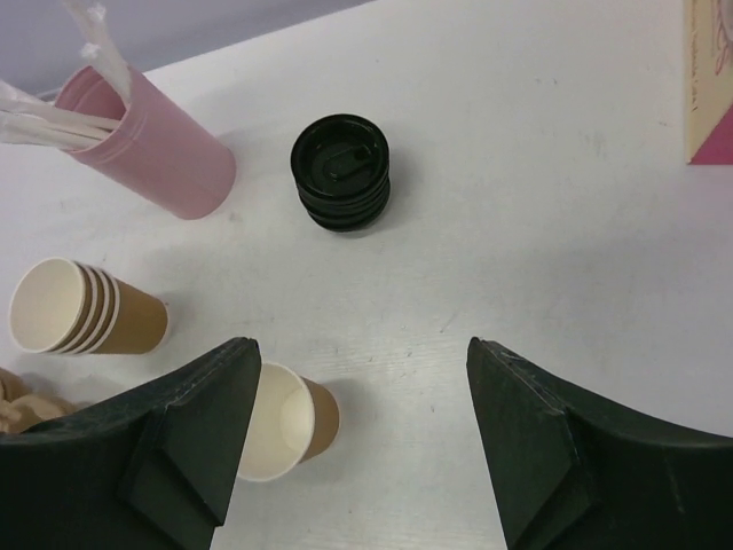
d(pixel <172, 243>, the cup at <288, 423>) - 26.9 centimetres
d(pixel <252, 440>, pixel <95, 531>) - 33.0 centimetres
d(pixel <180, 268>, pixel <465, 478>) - 37.9 centimetres
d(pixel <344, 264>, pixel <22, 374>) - 44.3 centimetres
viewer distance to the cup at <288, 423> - 41.0 centimetres
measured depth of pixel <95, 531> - 6.4 centimetres
